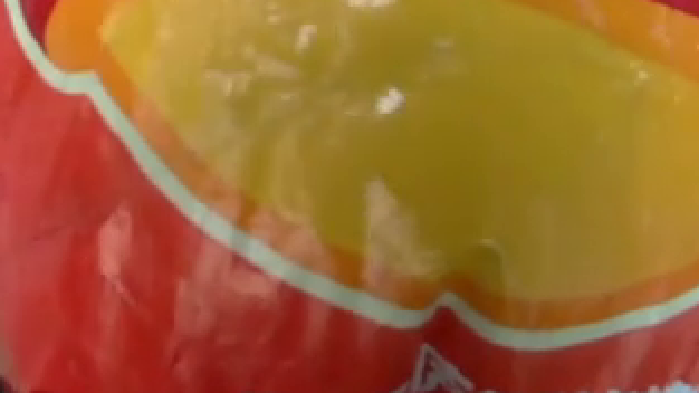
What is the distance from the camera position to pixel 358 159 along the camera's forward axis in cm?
5.2

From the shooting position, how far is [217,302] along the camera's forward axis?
0.176 feet

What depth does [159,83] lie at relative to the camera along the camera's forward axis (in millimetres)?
50

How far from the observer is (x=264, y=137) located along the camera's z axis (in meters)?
0.051

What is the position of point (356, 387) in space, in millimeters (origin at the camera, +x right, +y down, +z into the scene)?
(0, 15, 57)

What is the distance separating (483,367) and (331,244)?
1.7cm

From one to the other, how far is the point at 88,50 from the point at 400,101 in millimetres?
23

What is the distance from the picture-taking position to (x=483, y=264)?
2.21 inches

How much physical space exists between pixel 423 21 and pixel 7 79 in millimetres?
31

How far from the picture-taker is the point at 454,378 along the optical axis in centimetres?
6.1

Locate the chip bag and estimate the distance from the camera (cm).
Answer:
(394, 110), 5.2 cm

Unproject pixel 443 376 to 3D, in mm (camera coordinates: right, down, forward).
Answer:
(8, 15, 61)

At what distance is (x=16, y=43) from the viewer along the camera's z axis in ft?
0.170

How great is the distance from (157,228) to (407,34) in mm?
23

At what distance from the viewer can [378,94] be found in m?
0.051
